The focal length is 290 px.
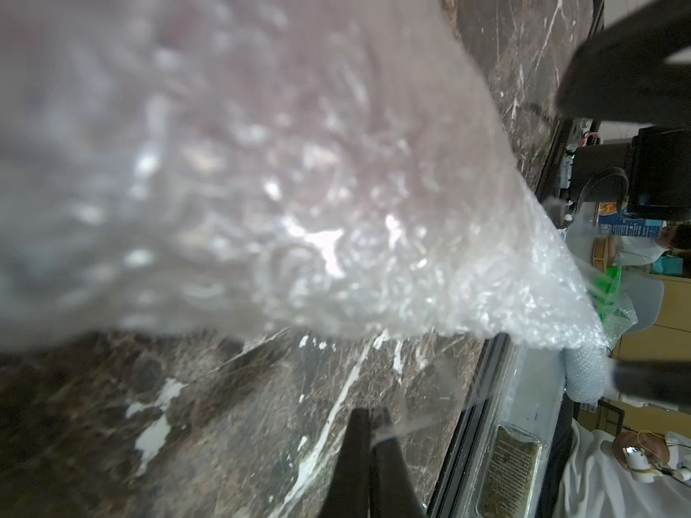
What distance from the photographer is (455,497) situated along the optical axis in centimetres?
24.6

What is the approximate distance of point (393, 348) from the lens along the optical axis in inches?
6.28

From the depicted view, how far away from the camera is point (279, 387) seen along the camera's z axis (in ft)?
0.370

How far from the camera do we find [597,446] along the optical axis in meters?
0.801

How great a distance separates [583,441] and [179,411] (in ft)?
3.819

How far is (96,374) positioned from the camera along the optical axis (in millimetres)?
77

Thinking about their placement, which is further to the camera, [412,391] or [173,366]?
[412,391]

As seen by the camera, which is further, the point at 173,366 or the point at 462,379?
the point at 462,379

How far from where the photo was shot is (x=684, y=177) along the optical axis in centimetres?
24.5

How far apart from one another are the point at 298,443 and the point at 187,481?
1.65 inches

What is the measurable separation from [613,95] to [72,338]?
0.134 metres

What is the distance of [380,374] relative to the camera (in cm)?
15.4

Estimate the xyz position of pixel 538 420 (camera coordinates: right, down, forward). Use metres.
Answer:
(0.315, 0.247, 0.449)

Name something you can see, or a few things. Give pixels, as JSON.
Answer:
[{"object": "bubble wrap", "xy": [271, 201]}]

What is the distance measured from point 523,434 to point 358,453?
28.5cm

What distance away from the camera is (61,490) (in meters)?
0.075

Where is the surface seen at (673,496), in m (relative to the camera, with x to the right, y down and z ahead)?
(0.839, 0.568, 0.673)

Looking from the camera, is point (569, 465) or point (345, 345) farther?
point (569, 465)
